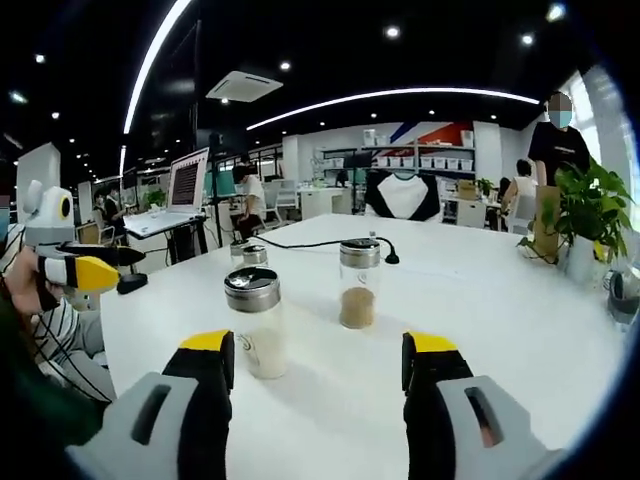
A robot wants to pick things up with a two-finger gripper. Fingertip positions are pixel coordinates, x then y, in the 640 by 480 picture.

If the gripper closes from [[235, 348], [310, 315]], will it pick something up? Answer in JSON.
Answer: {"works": false, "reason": "misses"}

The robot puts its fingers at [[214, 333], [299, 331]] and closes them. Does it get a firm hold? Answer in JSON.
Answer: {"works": false, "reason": "misses"}

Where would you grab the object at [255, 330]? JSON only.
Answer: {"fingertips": [[219, 311], [291, 298]]}

